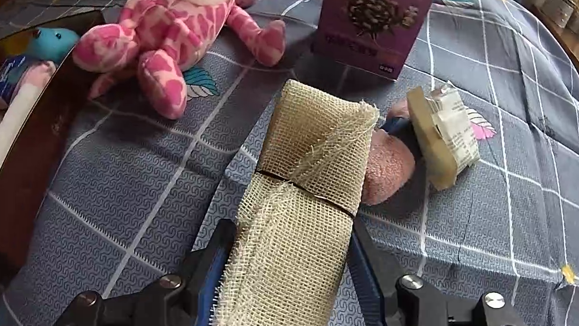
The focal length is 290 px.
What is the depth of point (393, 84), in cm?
30.7
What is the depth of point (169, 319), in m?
0.06
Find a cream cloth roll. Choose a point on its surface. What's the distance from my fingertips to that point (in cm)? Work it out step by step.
Where the fingertips would meet: at (292, 228), depth ≈ 12.9 cm
Cream cloth roll: at (284, 269), depth ≈ 9.2 cm
Ahead = object depth - fingertip depth = 9.2 - 12.9 = -3.7 cm
Right of the fingertips ≈ -0.3 cm
Down from the fingertips ≈ 0.4 cm
Distance = √(ahead² + right² + down²) = √((-3.7)² + (-0.3)² + 0.4²) = 3.7 cm
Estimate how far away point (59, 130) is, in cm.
19.9
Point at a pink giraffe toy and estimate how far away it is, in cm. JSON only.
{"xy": [168, 27], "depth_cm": 22.3}
